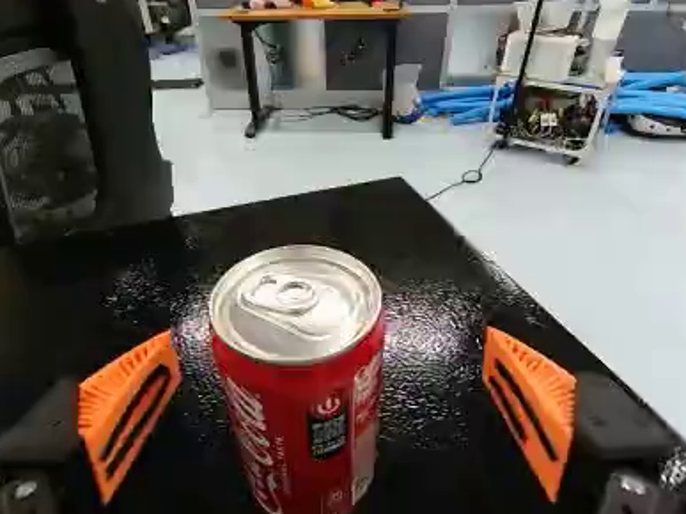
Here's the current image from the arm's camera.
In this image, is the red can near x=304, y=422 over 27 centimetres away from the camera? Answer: no
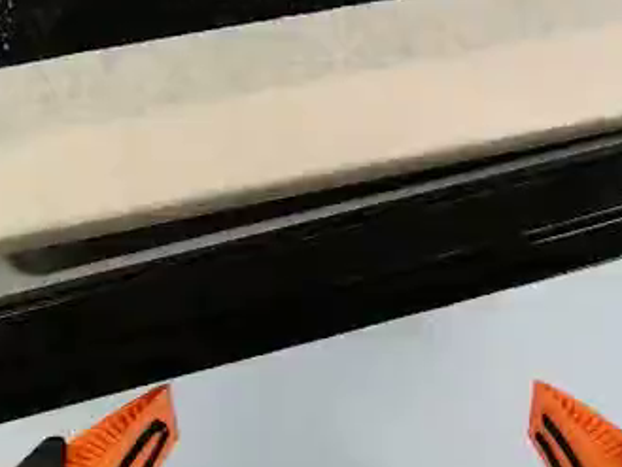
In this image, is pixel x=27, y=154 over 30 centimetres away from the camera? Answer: no
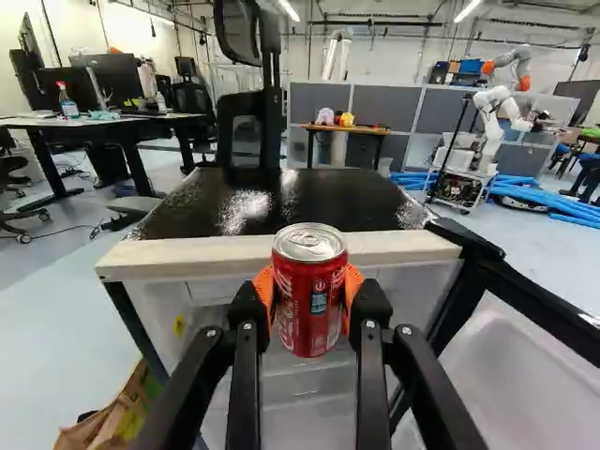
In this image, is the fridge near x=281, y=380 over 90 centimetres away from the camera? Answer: no
